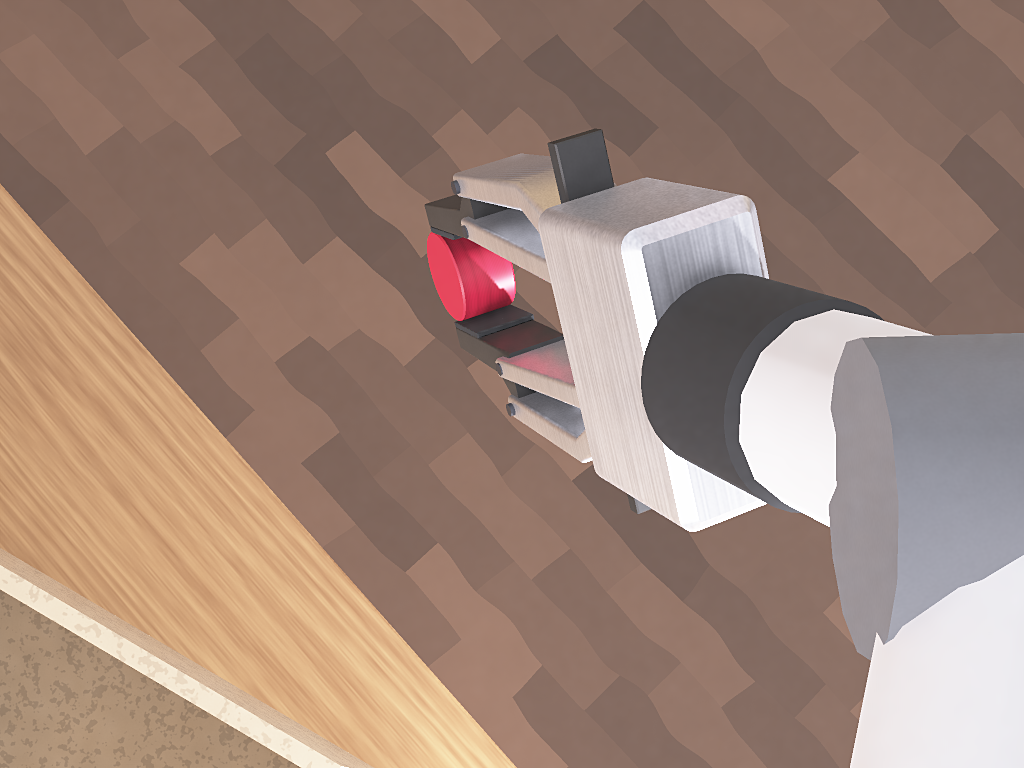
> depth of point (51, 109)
around 1.82 m
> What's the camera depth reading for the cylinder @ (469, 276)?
around 0.55 m
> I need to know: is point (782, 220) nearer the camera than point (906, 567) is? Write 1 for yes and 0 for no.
0
